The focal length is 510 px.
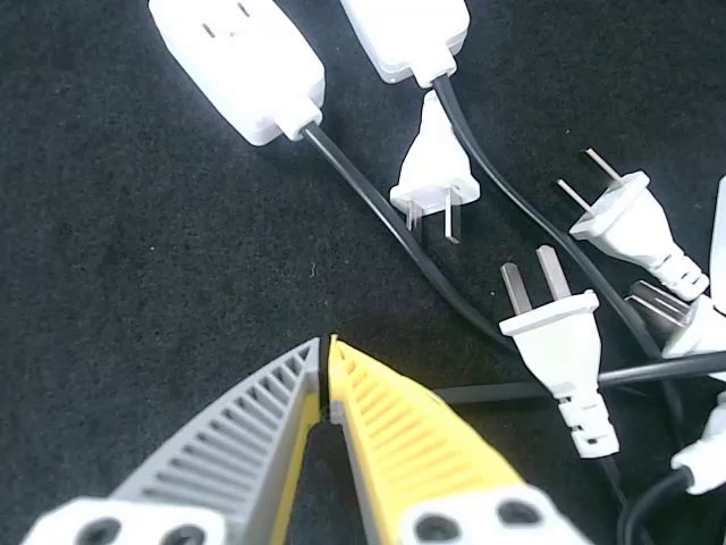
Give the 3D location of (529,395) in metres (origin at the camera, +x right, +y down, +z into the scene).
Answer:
(0.050, 0.037, 0.147)

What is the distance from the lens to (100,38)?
0.162 metres

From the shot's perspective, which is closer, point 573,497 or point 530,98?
point 573,497

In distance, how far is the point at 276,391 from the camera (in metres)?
0.109

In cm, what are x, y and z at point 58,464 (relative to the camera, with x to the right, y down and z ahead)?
(-7.8, 5.3, 13.7)

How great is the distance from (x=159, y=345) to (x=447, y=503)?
0.098 m

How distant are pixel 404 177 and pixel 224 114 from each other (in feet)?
0.185

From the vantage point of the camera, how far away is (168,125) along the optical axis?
0.517 ft

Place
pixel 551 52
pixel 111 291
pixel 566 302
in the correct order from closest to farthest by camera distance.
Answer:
1. pixel 566 302
2. pixel 111 291
3. pixel 551 52

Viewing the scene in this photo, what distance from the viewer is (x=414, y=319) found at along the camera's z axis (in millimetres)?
149

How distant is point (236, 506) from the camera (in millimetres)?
78

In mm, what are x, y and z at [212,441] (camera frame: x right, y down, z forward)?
(-25, 31, 92)

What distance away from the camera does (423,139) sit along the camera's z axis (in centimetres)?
15.1

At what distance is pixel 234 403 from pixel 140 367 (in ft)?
0.177

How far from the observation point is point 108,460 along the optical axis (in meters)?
0.138

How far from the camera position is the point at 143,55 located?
0.162m

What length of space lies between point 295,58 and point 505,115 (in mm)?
68

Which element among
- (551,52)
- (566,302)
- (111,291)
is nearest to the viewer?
(566,302)

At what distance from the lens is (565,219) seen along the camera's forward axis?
0.157 m

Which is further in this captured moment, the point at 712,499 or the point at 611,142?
the point at 611,142

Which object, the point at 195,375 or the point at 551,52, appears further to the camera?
the point at 551,52

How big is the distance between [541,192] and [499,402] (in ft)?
0.212

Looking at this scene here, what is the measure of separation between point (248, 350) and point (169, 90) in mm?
84
